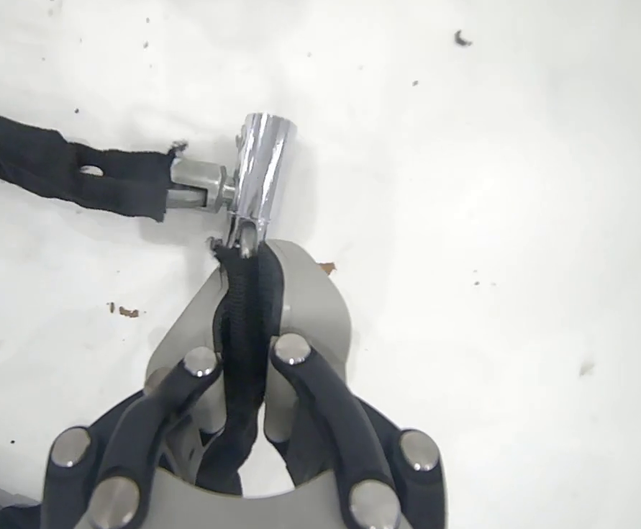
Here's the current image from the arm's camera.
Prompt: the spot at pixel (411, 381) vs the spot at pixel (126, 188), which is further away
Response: the spot at pixel (411, 381)

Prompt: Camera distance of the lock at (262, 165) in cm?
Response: 10.8 cm

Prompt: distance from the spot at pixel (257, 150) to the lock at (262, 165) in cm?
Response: 0.5 cm

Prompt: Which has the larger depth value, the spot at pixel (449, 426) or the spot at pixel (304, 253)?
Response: the spot at pixel (449, 426)

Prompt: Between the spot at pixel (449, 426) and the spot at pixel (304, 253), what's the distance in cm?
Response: 12.2 cm

